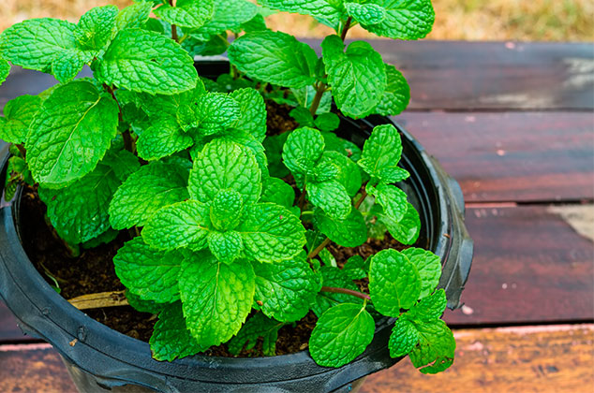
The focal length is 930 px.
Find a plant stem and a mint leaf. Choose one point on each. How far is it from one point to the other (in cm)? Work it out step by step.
Plant stem: at (346, 292), depth ~ 45.7 cm
Mint leaf: at (71, 133), depth ~ 42.5 cm
Gap across the image ~ 14.9 cm
Depth gap = 45.7 - 42.5 = 3.2 cm
Straight-line distance = sqrt(gap across the image**2 + depth gap**2) = sqrt(14.9**2 + 3.2**2) = 15.2 cm
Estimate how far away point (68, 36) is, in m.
0.426
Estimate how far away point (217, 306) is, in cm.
40.7
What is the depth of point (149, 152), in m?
0.421
